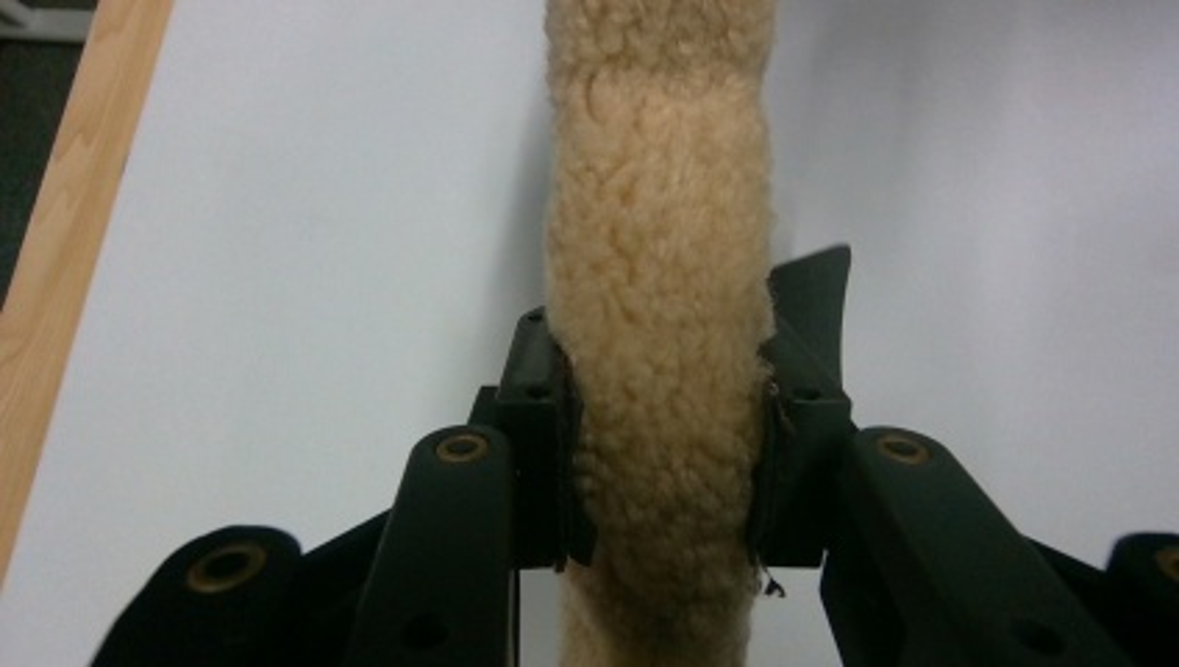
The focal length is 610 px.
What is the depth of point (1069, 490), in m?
0.186
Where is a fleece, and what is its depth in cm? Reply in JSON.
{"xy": [657, 234], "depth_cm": 8.1}
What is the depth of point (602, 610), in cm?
8.9
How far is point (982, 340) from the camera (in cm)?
20.0
